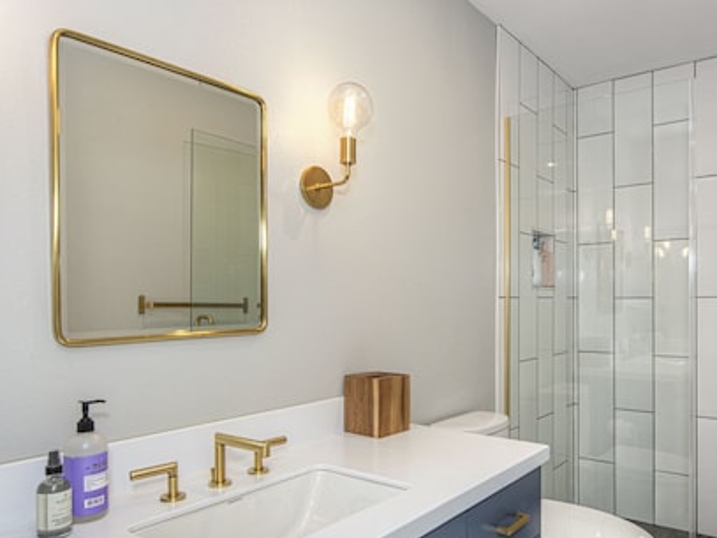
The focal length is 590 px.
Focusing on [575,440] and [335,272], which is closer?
[335,272]

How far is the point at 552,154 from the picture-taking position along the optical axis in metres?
2.66

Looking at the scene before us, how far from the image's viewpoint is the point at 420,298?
201 cm

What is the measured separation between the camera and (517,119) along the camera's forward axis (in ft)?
8.41

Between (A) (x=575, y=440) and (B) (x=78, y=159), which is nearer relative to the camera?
(B) (x=78, y=159)

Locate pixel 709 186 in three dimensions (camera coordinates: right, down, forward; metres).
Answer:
(1.74, -0.41, 2.75)

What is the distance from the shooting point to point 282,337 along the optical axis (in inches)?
60.5

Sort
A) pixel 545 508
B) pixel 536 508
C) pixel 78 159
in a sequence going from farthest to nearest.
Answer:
pixel 545 508 → pixel 536 508 → pixel 78 159

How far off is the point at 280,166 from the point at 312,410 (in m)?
0.65

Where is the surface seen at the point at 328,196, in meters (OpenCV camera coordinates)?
(-0.08, -0.20, 1.66)

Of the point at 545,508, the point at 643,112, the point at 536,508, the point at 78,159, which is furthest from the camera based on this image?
the point at 643,112

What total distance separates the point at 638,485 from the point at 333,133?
188 cm

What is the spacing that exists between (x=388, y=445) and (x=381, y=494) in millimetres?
300

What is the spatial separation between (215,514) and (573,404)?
6.40 feet

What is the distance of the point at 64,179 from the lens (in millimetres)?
1152

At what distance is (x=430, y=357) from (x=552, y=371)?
86cm

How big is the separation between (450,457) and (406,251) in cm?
77

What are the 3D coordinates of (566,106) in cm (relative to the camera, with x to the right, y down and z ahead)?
(101, -78, 277)

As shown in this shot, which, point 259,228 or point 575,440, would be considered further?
point 575,440

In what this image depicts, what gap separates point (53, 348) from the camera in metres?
1.13

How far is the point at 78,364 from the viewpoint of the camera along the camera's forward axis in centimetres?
116

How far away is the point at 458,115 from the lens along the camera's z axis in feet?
7.34

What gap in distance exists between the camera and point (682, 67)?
113 inches
